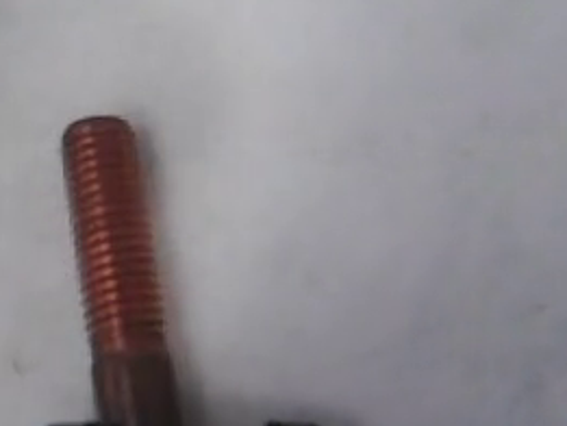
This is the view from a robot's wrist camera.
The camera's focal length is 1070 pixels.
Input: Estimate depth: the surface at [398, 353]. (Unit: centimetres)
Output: approximately 12.5 cm
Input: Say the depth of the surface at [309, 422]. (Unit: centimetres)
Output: approximately 12.4 cm
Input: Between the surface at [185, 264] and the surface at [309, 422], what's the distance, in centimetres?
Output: approximately 2.3 cm
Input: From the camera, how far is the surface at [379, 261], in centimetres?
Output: approximately 12.7 cm
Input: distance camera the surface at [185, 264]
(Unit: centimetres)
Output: approximately 12.8 cm
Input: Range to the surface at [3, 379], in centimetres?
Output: approximately 12.7 cm
